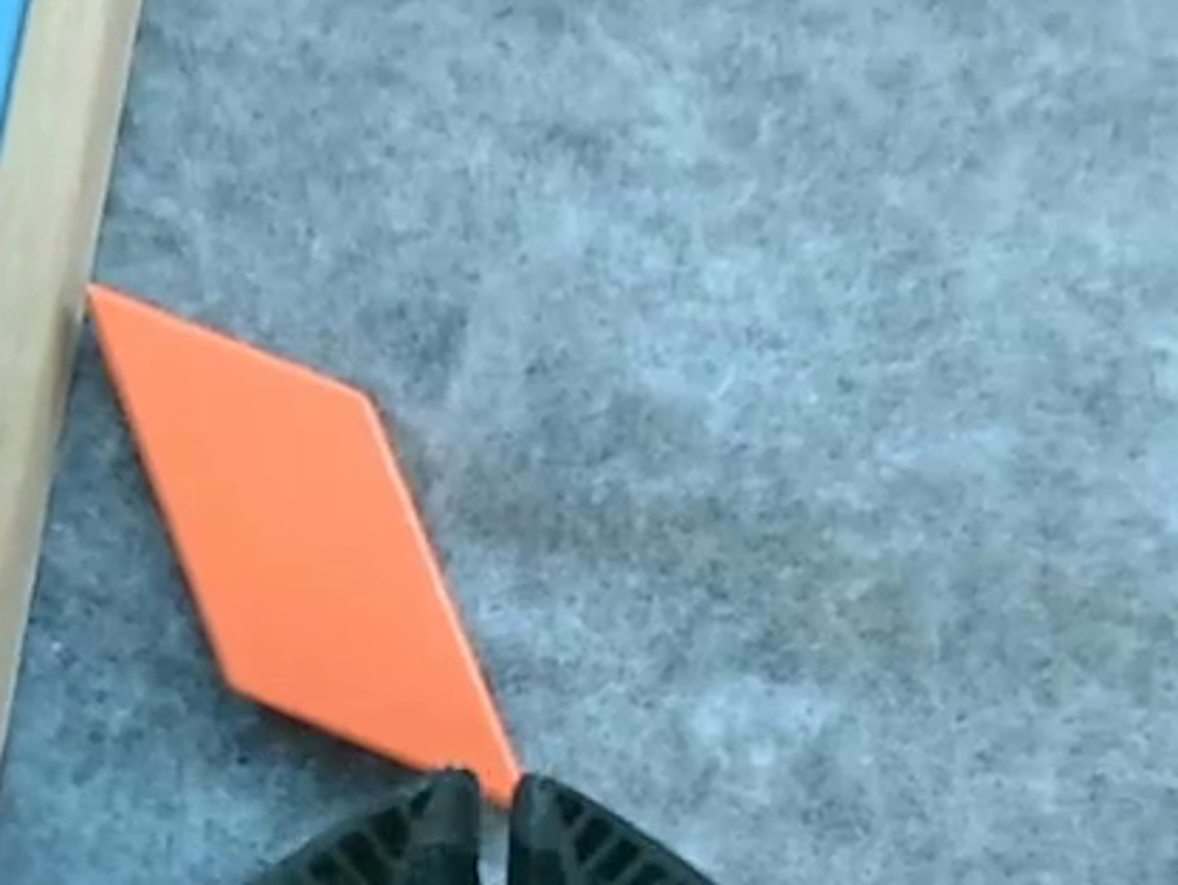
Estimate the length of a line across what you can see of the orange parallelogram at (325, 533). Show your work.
True span ≈ 2.5 cm
Edge pixels: (191, 588), (413, 499)
Apparent span = √((413 - 191)² + (588 - 499)²) = 239 px
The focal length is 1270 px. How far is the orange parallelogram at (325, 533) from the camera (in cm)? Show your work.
Distance from the camera = focal length × true span / apparent span = 1270 × 2.5 / 239 = 13.3 cm
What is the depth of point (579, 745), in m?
0.144
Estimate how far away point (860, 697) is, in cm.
14.8
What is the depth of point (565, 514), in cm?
14.8
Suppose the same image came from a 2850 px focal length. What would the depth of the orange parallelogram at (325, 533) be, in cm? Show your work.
Distance from the camera = focal length × true span / apparent span = 2850 × 2.5 / 239 = 29.8 cm
